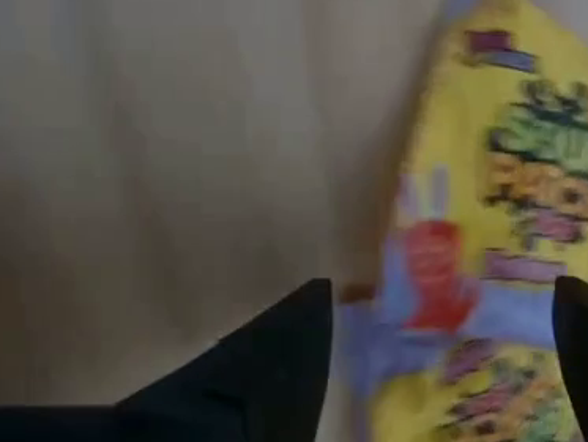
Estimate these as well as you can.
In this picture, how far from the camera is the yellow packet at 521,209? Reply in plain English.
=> It's 11.6 centimeters away.
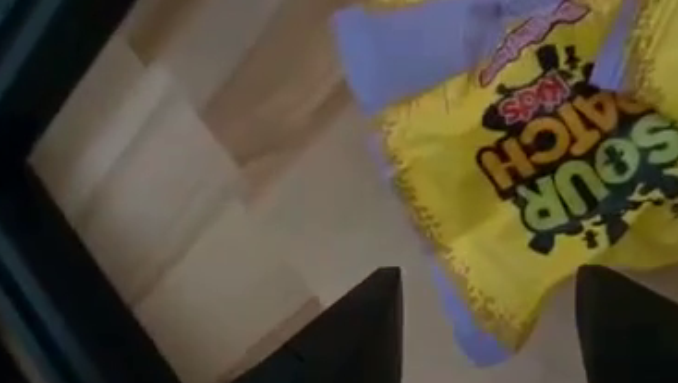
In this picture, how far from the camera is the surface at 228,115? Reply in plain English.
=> It's 16.0 centimeters away.
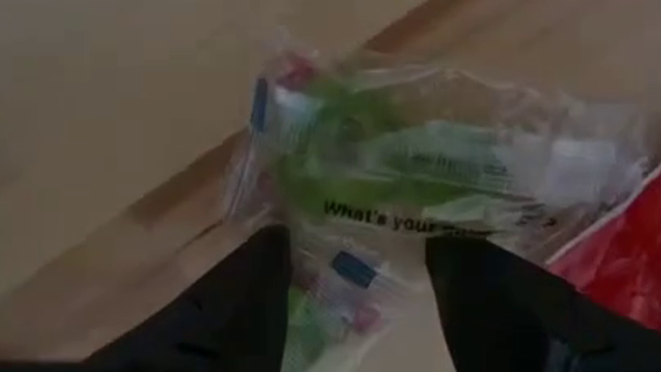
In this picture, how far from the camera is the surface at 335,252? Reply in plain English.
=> It's 10.3 centimeters away.
